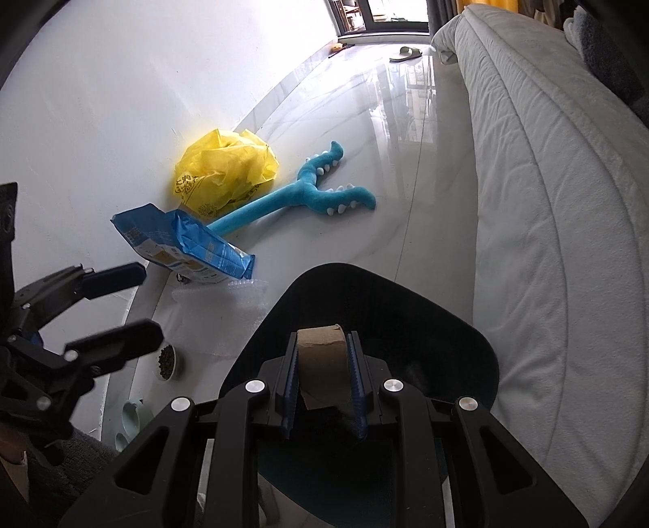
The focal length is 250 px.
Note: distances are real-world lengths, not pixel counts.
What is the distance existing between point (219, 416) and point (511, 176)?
0.888 feet

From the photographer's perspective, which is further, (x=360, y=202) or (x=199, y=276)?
(x=360, y=202)

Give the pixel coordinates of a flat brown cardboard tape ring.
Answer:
[322, 365]

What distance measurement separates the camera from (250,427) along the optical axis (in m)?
0.061

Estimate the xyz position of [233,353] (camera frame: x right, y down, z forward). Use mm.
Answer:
(-214, 188, 541)

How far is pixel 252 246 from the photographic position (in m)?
0.656

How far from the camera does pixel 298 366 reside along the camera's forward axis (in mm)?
103

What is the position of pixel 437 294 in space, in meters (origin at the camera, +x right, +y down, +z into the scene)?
(0.229, 0.041, 0.468)

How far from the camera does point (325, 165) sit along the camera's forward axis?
67.8 centimetres

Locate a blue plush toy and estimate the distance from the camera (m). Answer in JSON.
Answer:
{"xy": [300, 195], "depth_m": 0.627}

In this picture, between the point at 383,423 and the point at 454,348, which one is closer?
the point at 383,423

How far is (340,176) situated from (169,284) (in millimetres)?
635

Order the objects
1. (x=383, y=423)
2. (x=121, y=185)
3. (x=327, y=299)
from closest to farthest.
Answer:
1. (x=383, y=423)
2. (x=327, y=299)
3. (x=121, y=185)

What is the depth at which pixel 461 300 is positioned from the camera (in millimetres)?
446

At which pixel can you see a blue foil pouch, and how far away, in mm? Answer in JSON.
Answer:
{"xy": [178, 247], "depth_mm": 398}

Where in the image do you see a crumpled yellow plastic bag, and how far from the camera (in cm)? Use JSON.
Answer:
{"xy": [225, 174], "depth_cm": 64.2}

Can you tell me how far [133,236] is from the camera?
0.418 meters

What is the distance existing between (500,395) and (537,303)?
7.3cm

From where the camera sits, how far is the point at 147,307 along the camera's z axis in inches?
26.16

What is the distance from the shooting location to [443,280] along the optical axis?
18.70 inches

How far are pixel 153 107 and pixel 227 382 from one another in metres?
0.812
